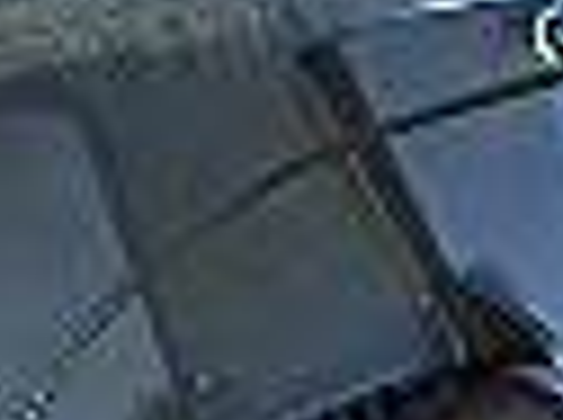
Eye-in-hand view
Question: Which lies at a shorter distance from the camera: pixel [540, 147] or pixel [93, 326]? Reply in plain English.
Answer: Depth-wise, of pixel [540, 147] and pixel [93, 326], the nearer is pixel [93, 326].

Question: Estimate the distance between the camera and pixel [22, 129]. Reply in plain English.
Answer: The distance between the lens and pixel [22, 129] is 47.0 cm.

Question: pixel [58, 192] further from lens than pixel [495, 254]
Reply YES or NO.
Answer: NO

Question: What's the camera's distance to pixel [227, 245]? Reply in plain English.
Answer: Judging by eye, pixel [227, 245] is 49.9 cm from the camera.

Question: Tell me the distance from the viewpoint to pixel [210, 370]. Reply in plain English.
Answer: Pixel [210, 370] lies at roughly 46.6 cm from the camera.

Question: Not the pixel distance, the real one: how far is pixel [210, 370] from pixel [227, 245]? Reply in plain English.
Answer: The actual distance between pixel [210, 370] and pixel [227, 245] is close to 7.8 cm.

